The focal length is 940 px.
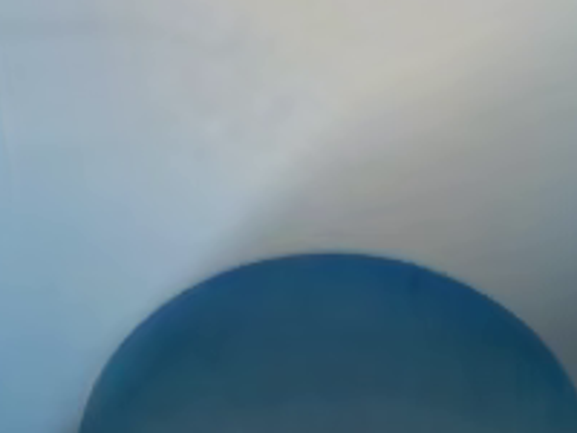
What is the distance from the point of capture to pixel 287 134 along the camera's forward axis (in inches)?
2.72

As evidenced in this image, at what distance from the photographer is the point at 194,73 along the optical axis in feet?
0.224

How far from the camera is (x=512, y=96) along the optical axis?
67 mm

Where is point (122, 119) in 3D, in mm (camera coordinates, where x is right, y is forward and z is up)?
(-12, 70, 7)

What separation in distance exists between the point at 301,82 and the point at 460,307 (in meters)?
0.021

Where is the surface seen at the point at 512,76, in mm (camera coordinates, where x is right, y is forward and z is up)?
(16, 66, 10)

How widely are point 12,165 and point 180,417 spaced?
2.4 cm

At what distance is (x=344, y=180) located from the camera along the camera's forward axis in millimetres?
70

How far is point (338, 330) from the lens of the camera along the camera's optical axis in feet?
0.241

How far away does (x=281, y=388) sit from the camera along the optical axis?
7.5 cm

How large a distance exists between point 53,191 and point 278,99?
0.060ft

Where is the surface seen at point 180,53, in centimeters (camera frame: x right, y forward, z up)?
(-0.7, 6.8, 1.1)

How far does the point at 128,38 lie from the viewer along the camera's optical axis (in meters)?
0.068

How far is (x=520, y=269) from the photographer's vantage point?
7.1 cm

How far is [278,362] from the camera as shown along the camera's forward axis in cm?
7.5

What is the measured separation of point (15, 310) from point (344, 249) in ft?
0.087
